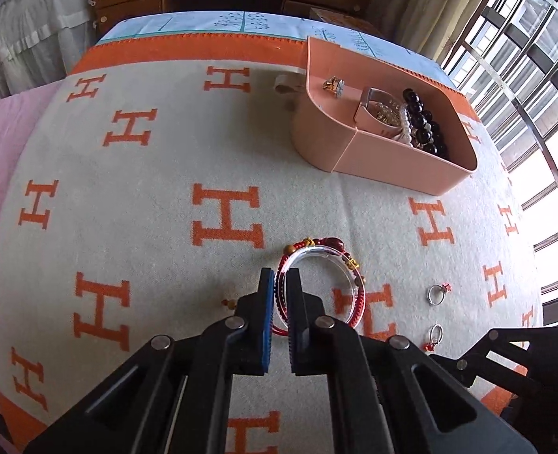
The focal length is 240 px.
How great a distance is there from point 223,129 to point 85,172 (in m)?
0.125

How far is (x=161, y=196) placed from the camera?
15.5cm

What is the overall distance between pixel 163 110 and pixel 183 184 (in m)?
0.084

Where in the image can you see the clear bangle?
(326, 255)

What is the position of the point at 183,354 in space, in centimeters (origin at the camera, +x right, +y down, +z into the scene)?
(-3.1, 4.2, 6.7)

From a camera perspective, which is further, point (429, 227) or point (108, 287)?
point (429, 227)

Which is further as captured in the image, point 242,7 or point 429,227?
point 242,7

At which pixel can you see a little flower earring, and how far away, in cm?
(334, 84), 21.5 cm

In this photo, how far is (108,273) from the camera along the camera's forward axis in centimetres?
13.0

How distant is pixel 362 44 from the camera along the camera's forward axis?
30.5cm

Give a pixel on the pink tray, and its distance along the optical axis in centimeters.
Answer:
(370, 157), 16.5 centimeters

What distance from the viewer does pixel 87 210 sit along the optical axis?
140mm

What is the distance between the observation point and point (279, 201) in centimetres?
16.9

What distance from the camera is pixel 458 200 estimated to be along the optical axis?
206mm

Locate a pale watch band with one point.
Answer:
[370, 110]

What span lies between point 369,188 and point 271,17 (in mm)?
346

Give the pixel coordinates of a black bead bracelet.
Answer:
(421,112)

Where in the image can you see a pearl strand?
(405, 126)

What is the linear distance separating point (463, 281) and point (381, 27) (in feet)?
3.088

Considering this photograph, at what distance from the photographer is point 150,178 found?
0.519 feet

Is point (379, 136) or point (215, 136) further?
point (215, 136)

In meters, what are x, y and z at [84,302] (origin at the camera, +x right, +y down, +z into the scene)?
(-0.129, 0.053, 0.118)

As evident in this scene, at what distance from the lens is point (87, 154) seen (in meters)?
0.155
